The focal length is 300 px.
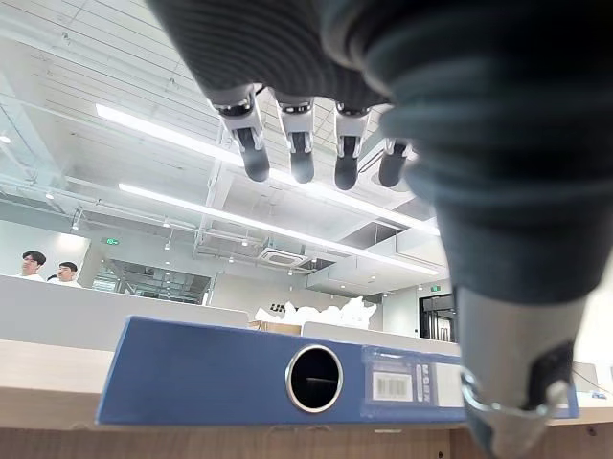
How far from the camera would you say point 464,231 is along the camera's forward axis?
0.207 feet

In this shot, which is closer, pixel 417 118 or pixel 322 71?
pixel 417 118

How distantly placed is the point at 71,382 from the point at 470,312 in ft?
0.722

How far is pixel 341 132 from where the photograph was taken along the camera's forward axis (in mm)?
178

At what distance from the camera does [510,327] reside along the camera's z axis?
6.8 cm

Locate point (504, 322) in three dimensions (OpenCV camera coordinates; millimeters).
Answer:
(43, 17, 68)

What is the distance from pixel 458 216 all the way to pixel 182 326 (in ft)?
0.424

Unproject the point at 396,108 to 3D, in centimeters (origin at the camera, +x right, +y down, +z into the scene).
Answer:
(1.7, -2.9, 6.2)

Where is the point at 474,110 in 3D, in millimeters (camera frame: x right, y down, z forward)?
(27, -23, 50)

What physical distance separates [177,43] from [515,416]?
0.419 ft

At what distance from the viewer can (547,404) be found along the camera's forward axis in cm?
7.3

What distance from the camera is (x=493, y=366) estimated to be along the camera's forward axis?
0.243ft

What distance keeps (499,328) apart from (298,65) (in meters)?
0.082

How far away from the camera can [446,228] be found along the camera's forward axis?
0.067 meters

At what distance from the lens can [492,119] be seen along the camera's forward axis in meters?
0.050

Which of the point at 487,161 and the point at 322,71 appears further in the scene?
the point at 322,71

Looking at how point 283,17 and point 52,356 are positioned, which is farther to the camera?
point 52,356

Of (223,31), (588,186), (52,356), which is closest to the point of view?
(588,186)

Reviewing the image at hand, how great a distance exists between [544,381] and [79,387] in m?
0.219

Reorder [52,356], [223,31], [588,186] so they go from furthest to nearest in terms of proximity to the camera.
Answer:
[52,356] > [223,31] > [588,186]

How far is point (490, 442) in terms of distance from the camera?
0.271ft

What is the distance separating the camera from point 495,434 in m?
0.080

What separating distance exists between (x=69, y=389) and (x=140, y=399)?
3.15 inches
